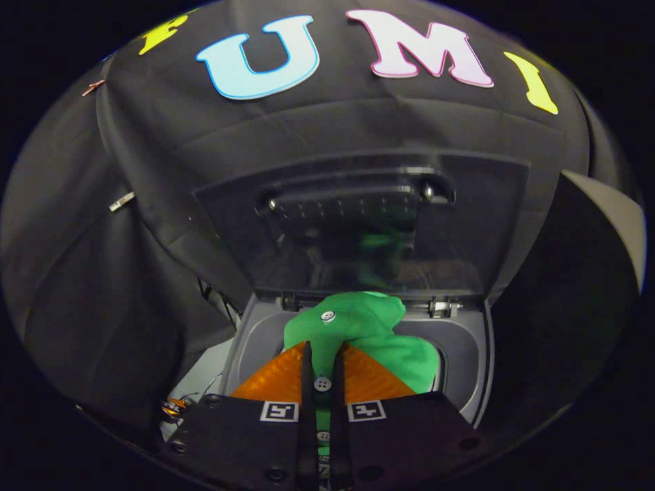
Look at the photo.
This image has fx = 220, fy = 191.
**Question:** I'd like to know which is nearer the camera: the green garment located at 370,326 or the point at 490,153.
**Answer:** the green garment located at 370,326

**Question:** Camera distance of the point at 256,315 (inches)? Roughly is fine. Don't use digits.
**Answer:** thirteen inches

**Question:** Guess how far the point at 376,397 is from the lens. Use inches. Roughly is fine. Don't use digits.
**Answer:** three inches

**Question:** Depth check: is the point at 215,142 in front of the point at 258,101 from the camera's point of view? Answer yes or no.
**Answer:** no

